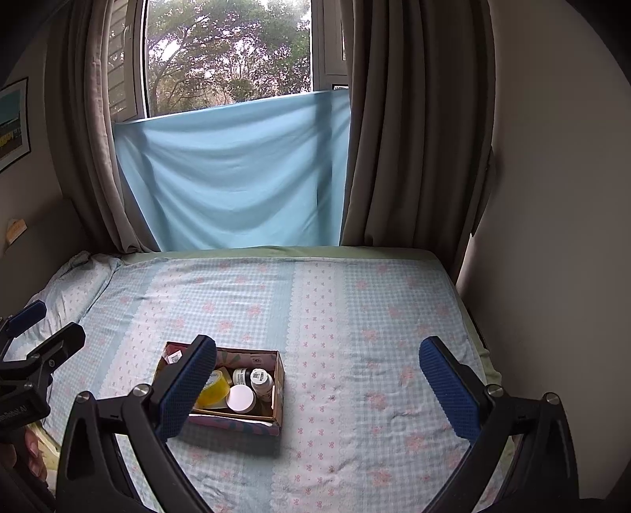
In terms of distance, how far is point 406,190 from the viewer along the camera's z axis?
34.11 inches

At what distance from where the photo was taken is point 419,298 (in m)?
0.749

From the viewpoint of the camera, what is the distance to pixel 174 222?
116.9 centimetres

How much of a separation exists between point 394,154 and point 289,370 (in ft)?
2.543

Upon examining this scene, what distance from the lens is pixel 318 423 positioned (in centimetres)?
47.8

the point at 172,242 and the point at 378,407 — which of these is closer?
the point at 378,407

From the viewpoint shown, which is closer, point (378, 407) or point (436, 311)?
point (378, 407)

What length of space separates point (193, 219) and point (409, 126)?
3.648 feet

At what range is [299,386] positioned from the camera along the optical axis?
55.5cm

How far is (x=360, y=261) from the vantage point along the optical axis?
0.897m

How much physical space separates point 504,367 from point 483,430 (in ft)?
2.963

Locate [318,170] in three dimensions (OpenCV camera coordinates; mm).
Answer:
(12, -440, 1020)

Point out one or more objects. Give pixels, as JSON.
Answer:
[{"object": "wall", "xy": [552, 236]}]

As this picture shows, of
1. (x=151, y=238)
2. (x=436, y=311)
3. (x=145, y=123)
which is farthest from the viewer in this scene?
(x=151, y=238)

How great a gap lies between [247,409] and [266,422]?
0.075 meters

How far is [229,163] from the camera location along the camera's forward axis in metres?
0.986

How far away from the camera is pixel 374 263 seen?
886 millimetres

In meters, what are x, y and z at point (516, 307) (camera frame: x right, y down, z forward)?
(0.677, 0.131, 0.603)
